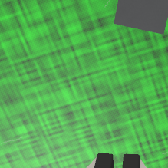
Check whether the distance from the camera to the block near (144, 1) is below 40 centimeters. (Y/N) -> Y
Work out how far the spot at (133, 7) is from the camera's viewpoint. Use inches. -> 7.9 inches
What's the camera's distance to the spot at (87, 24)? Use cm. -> 24.0 centimeters
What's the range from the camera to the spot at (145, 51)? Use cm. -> 24.1 centimeters
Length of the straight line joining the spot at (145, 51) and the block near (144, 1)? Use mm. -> 48 millimeters
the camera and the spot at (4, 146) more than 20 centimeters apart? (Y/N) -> Y
